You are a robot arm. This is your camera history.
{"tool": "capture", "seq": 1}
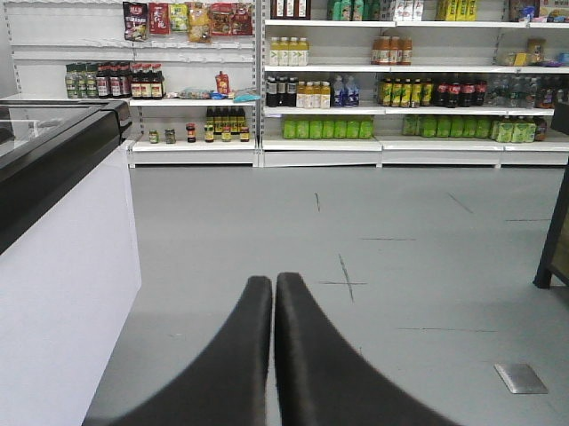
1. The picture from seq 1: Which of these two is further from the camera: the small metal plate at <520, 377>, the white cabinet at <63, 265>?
The small metal plate
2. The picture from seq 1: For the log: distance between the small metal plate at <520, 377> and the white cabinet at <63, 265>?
1.35 m
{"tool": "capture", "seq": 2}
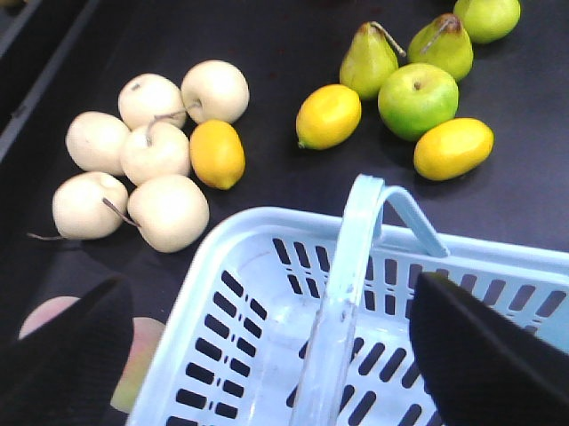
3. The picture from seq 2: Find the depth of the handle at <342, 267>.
0.18 m
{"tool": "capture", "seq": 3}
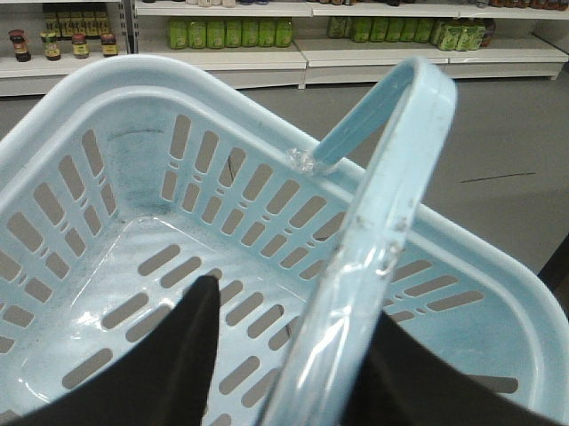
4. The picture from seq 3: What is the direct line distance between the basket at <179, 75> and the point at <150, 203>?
0.14 m
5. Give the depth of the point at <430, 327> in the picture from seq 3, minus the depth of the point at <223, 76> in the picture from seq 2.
-0.26 m
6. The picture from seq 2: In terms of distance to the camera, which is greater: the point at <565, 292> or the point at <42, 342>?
The point at <565, 292>
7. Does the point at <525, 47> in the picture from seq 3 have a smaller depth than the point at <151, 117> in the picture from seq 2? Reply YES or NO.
NO
